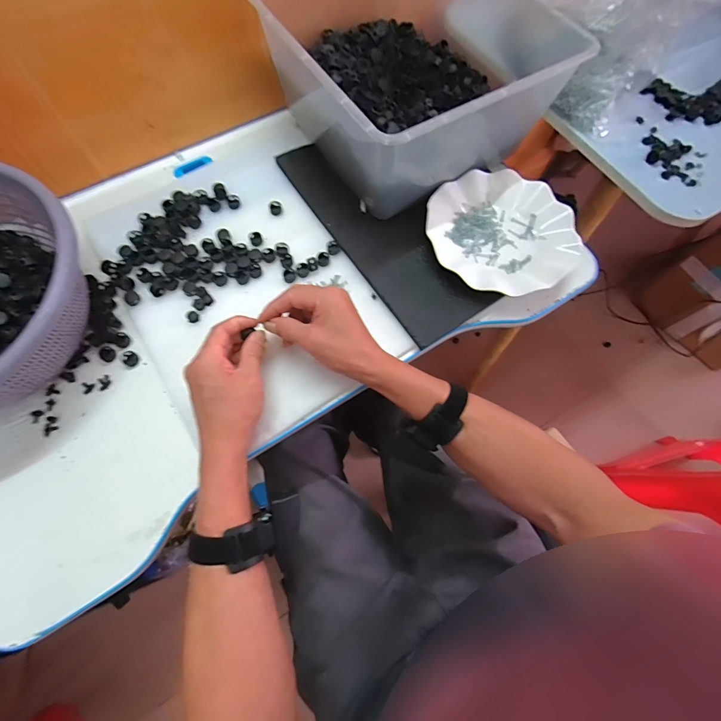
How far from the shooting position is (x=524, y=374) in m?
1.24

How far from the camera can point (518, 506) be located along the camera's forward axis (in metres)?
0.36

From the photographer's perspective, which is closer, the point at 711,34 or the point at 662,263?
the point at 711,34

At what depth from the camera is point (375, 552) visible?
517mm

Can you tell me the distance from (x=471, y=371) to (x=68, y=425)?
2.867ft

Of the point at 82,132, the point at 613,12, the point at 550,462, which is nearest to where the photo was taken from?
the point at 550,462

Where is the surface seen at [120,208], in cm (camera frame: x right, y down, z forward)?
(-31.5, -20.0, 48.3)

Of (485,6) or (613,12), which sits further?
(485,6)

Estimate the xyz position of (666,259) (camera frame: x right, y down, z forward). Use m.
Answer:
(0.878, -0.289, 1.054)

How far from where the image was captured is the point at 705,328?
106.4cm

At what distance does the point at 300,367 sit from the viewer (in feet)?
1.40

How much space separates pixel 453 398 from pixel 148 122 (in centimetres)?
54.3

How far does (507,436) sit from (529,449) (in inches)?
0.89

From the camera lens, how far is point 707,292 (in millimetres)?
1017

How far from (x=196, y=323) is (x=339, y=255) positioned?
0.20 meters

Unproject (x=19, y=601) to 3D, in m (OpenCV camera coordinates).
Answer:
(-0.325, 0.230, 0.350)

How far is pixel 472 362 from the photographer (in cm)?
99.7

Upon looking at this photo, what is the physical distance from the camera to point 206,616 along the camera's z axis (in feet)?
0.95

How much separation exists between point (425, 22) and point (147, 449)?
0.72m

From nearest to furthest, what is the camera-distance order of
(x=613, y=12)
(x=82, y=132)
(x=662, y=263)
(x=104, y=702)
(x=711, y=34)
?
(x=613, y=12), (x=82, y=132), (x=711, y=34), (x=104, y=702), (x=662, y=263)

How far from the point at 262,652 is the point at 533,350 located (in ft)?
3.77

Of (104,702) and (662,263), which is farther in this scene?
(662,263)

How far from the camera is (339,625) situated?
1.426 feet
